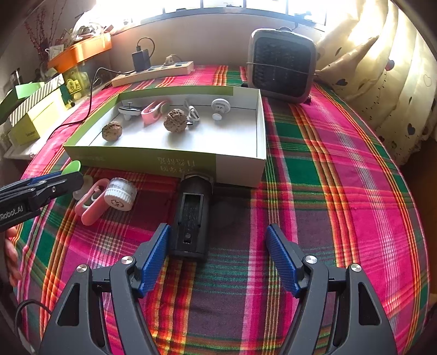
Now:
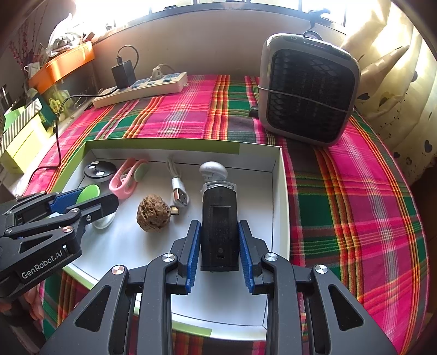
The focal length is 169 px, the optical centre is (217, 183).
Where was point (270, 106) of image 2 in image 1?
[254, 74]
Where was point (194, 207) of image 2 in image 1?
[203, 124]
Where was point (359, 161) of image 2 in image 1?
[328, 115]
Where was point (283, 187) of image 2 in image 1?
[260, 103]
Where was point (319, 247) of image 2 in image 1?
[293, 147]
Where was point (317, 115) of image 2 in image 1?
[287, 78]
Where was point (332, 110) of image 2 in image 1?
[297, 73]
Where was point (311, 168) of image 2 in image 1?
[286, 112]
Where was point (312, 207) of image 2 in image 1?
[286, 128]
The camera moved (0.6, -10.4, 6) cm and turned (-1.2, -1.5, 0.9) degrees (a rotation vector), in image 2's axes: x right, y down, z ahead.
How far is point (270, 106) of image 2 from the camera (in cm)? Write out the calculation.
Same point in image 1: (254, 74)
Lens distortion: too large to triangulate
Estimated depth ≈ 17.1 cm
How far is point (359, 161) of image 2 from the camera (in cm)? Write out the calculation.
Same point in image 1: (328, 115)
Lens distortion: too large to triangulate
Estimated depth ≈ 17.8 cm
